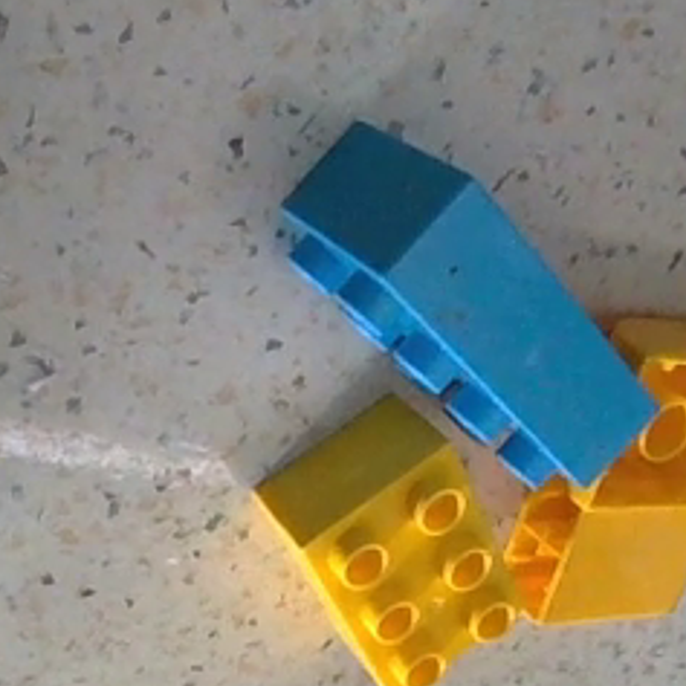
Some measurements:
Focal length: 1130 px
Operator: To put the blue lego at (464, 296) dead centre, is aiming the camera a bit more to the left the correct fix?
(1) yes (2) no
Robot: (2)
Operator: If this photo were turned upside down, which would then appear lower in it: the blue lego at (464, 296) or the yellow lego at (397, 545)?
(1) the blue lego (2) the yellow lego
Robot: (1)
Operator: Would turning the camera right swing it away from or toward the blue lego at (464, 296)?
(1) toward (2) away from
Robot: (1)
